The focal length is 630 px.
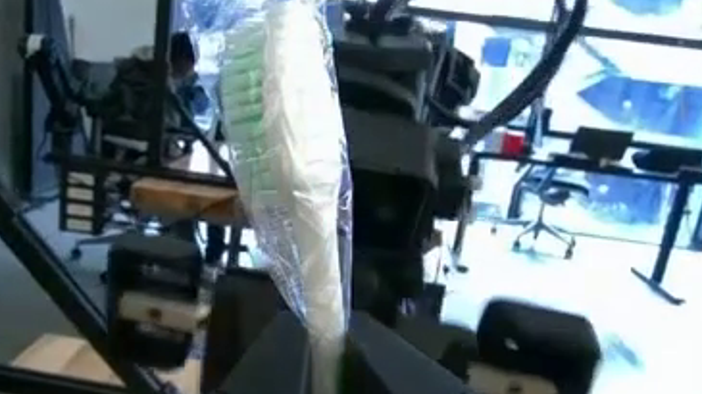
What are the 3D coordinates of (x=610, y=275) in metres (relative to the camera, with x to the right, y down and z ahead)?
(1.562, 0.489, 3.996)

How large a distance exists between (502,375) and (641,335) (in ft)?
10.883

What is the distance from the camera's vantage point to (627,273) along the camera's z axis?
13.427 ft

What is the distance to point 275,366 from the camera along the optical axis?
0.080 m

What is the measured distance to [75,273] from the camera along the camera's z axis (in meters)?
0.495

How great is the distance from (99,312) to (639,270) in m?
4.119

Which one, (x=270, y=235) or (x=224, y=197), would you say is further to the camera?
(x=224, y=197)

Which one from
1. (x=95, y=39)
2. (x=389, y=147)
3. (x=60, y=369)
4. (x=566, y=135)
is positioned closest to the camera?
(x=389, y=147)

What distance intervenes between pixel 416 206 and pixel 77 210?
156.3 centimetres

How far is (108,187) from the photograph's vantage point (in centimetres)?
158.9

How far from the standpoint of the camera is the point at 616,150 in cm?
382.1

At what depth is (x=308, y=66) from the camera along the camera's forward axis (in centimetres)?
11.6

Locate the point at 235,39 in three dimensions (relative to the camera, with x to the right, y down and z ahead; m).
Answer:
(-0.021, -0.028, 0.113)

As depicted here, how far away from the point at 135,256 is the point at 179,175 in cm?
141.7

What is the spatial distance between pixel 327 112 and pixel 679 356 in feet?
10.928

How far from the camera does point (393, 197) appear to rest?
0.722 feet

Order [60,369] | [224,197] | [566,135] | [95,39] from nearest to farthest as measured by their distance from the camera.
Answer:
[60,369] → [224,197] → [95,39] → [566,135]

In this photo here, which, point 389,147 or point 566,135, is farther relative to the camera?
point 566,135

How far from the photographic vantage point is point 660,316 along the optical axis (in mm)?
3497

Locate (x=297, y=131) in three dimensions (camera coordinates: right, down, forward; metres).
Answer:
(-0.010, -0.012, 0.114)

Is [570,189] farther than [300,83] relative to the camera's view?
Yes

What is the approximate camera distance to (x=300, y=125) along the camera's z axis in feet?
0.374

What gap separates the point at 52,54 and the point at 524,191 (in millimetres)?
3170
